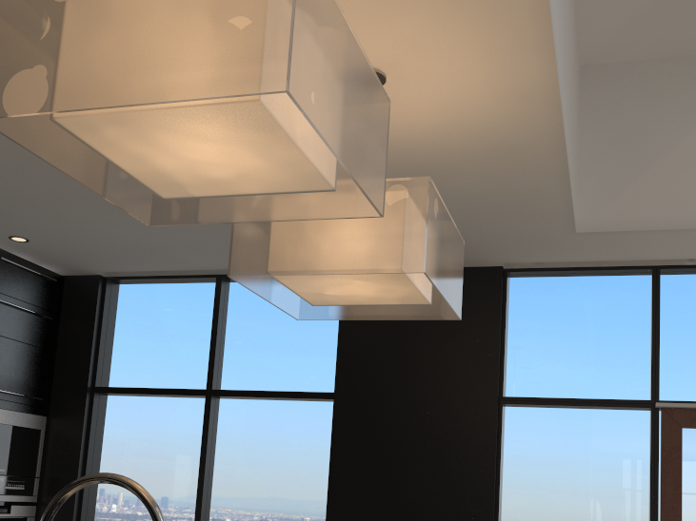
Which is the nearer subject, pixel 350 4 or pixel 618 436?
pixel 350 4

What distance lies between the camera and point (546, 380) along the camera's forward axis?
14.2 ft

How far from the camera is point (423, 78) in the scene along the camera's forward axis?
103 inches

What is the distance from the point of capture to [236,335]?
16.1 feet

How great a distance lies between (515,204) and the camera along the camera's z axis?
141 inches

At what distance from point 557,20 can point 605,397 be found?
2293mm

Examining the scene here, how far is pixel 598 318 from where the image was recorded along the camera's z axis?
4340 millimetres

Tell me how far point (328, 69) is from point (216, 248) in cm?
315

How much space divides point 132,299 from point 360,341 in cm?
154

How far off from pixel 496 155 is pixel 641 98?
122cm

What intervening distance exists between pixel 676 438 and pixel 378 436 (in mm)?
1484

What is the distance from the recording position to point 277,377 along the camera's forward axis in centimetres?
477

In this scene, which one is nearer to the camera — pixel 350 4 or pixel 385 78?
pixel 350 4

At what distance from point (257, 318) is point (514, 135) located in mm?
2367

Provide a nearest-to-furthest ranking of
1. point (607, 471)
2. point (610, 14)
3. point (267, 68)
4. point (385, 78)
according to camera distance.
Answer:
point (267, 68) → point (385, 78) → point (610, 14) → point (607, 471)

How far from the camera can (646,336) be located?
13.9 feet

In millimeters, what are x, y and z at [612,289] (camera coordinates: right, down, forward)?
(1368, 152, 4362)

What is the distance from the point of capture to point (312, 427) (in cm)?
462

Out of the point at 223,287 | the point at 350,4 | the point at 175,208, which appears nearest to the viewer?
the point at 175,208

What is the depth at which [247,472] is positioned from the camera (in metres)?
4.66

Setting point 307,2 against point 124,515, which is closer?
point 307,2

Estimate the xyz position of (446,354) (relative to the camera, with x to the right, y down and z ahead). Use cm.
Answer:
(52, 49, 442)

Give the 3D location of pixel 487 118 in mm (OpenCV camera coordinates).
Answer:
(460, -462, 2850)
